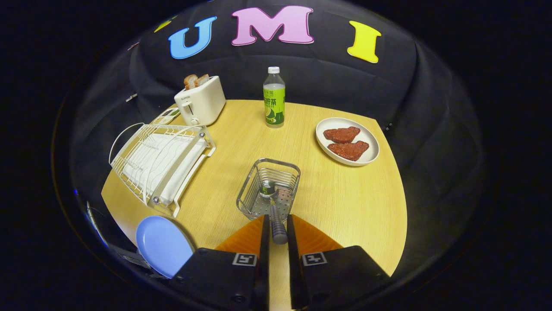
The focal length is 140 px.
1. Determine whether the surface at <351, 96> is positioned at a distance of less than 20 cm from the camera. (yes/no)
No
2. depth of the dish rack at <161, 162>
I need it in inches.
13.1 in
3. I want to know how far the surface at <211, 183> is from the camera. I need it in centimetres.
30.8 cm
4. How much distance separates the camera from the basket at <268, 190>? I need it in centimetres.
27.2 cm
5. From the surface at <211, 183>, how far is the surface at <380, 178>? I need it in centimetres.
43.2 cm
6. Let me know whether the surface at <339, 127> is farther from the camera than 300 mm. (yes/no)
Yes
